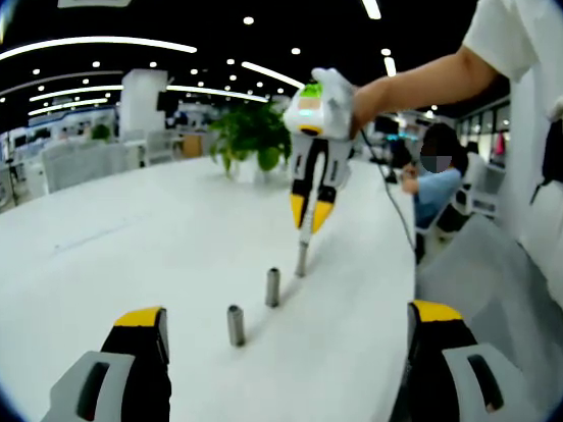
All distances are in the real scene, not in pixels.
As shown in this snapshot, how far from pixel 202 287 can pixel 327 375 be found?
7.85 inches

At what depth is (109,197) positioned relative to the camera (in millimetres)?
546

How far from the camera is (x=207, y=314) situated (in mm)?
234

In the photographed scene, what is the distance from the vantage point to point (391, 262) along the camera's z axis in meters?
0.366

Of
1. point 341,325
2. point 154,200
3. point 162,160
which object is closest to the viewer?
point 341,325

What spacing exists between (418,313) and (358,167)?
1386 millimetres

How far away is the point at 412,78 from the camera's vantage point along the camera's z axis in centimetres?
22.6

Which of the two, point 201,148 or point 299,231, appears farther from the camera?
point 201,148

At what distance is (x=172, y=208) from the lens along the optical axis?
520 mm

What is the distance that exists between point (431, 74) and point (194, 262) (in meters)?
0.472

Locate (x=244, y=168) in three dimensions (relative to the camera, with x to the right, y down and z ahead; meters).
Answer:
(-0.134, -0.152, 0.762)

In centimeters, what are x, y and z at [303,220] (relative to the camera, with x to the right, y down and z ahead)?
(3.0, 1.3, 29.9)

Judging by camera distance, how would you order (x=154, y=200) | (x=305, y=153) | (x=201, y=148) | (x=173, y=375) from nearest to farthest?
(x=173, y=375) → (x=305, y=153) → (x=154, y=200) → (x=201, y=148)

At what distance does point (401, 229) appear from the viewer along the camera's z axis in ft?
1.659

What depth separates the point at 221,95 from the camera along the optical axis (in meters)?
5.277

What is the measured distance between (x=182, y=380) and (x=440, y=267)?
390 millimetres

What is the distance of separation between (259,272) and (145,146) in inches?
118.77

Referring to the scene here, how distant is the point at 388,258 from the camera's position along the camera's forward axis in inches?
14.88

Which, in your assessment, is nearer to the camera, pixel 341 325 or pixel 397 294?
pixel 341 325

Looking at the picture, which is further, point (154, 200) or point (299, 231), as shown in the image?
point (154, 200)

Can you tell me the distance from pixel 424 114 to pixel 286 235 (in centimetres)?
618.4

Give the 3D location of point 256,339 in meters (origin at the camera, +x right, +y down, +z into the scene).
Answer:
(-0.028, 0.143, 0.209)

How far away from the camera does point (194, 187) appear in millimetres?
695
